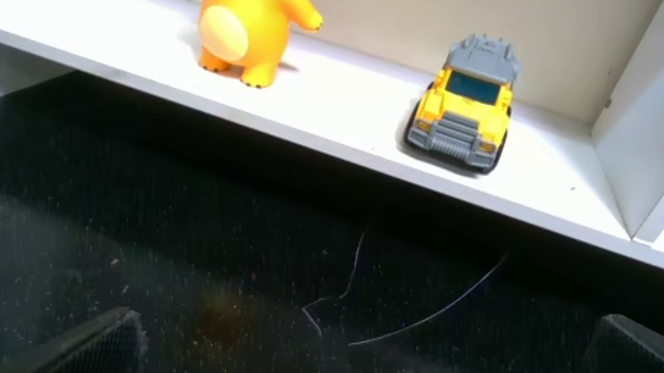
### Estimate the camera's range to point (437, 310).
about 32.8 centimeters

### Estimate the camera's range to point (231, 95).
about 33.2 centimeters

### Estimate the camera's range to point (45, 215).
about 32.9 centimeters

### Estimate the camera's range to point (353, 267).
about 34.9 centimeters

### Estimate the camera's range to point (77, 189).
about 36.0 centimeters

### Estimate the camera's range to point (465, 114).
about 28.9 centimeters

